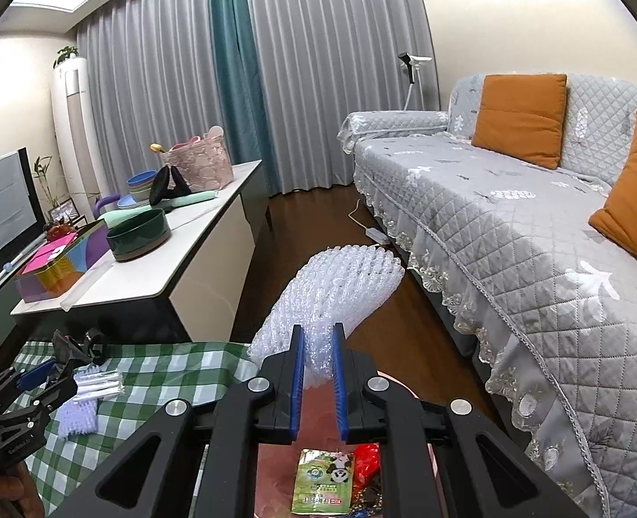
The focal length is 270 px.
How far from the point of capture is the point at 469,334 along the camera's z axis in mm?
503

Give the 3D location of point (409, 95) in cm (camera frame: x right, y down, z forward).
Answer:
(67.3, -122.0, 166.5)

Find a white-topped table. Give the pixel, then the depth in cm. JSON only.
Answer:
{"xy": [185, 251], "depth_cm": 42.3}

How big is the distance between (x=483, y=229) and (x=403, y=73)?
6.375ft

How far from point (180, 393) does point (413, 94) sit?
2.206 meters

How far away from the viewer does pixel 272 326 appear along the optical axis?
4.96 inches

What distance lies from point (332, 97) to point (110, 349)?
207.1cm

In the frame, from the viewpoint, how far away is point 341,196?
191.6cm

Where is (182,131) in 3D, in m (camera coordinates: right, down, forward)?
(-1.091, -1.040, 1.797)

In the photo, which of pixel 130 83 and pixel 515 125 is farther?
pixel 130 83

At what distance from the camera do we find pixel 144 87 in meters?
1.546

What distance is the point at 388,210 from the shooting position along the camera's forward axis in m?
1.004

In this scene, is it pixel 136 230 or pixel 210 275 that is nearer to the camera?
pixel 136 230

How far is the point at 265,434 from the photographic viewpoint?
0.062 metres

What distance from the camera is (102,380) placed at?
28.3 cm

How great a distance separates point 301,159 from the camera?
6.733 ft

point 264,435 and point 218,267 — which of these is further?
point 218,267

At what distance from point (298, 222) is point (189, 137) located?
1214 millimetres
